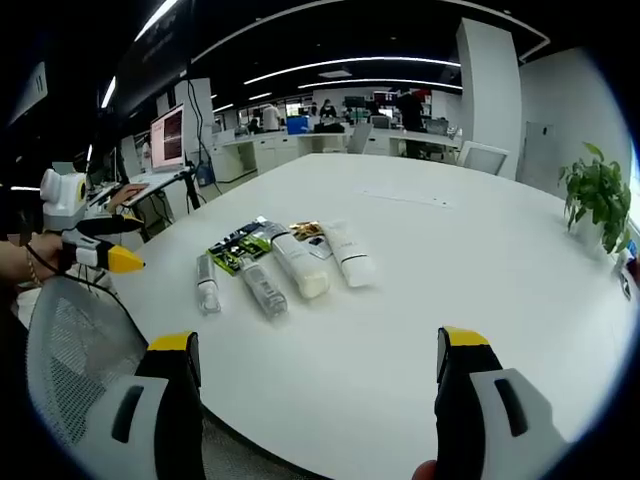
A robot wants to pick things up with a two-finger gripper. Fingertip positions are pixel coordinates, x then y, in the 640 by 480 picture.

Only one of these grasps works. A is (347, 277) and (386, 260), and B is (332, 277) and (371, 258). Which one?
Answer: B

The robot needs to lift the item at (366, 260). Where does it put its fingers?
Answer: [[323, 270], [371, 252]]

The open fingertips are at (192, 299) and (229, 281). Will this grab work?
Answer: Yes

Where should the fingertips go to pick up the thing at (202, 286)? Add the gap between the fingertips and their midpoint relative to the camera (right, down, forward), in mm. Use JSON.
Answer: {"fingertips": [[196, 288], [224, 279]], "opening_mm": 51, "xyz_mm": [-172, 70, 305]}

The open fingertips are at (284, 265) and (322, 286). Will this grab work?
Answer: No

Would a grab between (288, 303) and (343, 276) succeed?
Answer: No

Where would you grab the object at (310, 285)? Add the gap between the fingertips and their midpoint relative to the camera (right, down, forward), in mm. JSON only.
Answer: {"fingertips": [[270, 278], [319, 256]], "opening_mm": 86, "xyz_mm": [-33, 40, 322]}

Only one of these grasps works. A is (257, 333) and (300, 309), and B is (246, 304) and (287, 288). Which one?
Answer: B

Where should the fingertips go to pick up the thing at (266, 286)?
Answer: [[244, 294], [276, 278]]

